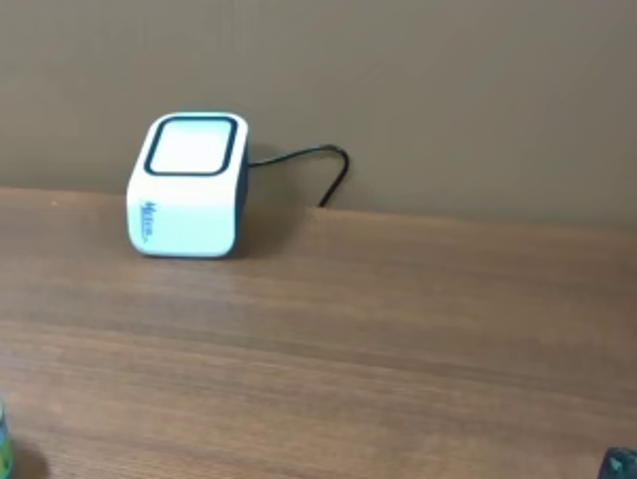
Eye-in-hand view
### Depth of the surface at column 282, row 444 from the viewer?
I'd say 36.4 cm.

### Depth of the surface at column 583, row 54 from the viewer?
I'd say 57.0 cm.

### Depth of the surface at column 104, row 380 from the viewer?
I'd say 41.0 cm.

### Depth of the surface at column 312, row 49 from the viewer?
I'd say 60.4 cm.

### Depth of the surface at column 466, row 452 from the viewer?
I'd say 36.1 cm.

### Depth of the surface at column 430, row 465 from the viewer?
I'd say 35.2 cm.

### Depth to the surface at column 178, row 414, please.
Roughly 38.3 cm from the viewpoint.

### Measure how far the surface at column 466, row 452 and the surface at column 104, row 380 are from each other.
21.3 cm

